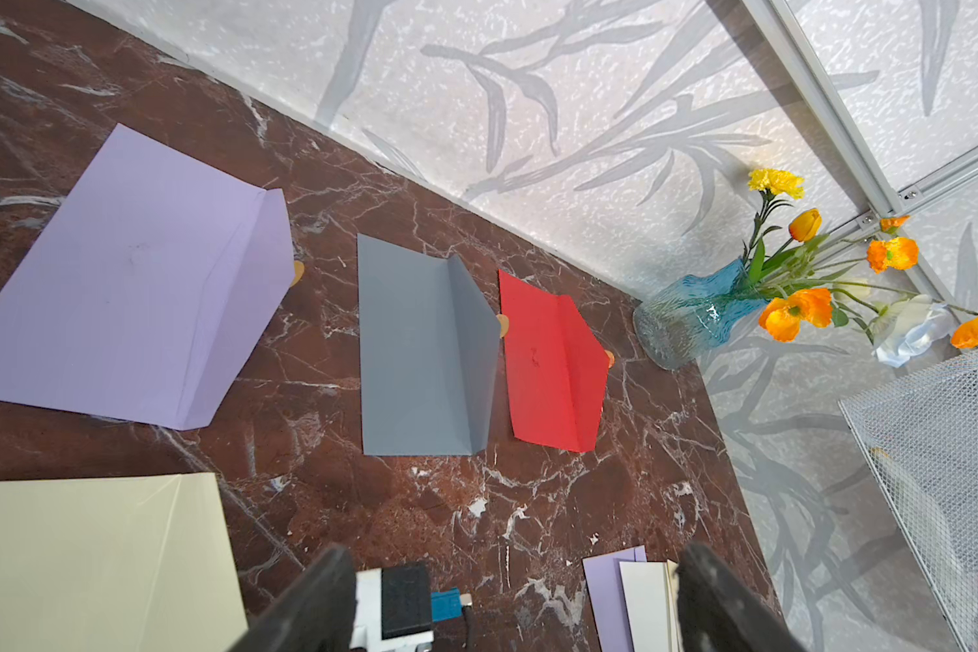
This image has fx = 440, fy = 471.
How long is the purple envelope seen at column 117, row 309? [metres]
Approximately 0.213 meters.

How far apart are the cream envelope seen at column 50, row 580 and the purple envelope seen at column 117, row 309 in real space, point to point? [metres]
Approximately 0.153 meters.

